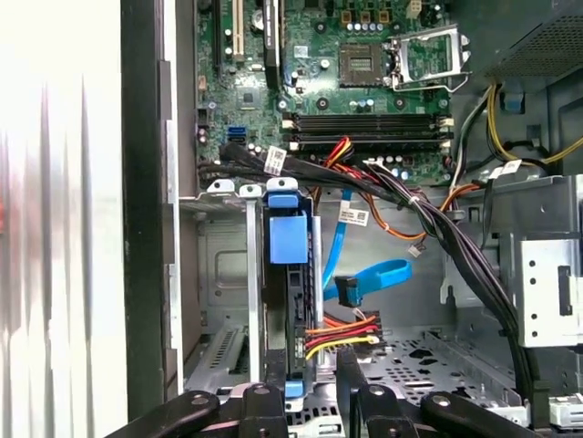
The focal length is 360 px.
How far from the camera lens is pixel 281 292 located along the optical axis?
20.7 cm

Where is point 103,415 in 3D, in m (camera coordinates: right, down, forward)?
(-0.182, 0.189, 0.350)

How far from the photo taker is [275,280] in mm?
206

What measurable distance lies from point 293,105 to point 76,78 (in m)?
0.219

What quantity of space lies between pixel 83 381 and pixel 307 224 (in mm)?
296

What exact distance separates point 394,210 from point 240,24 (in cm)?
22.8

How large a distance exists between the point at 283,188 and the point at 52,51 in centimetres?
31.7

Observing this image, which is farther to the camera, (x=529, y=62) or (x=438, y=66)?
(x=438, y=66)

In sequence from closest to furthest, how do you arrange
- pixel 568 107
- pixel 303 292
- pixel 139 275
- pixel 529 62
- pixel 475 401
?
pixel 139 275
pixel 303 292
pixel 475 401
pixel 529 62
pixel 568 107

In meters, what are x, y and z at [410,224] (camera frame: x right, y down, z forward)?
(0.121, 0.001, 0.361)

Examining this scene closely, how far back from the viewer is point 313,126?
33.8cm

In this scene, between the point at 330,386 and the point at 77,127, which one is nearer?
the point at 330,386

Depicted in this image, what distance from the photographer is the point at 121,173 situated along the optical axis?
0.604 ft

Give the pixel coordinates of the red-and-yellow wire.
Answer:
[342, 331]

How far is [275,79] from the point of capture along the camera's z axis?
0.302m

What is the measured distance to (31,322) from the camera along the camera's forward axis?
13.79 inches

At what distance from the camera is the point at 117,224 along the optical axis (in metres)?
0.353

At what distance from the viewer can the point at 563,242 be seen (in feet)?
0.668
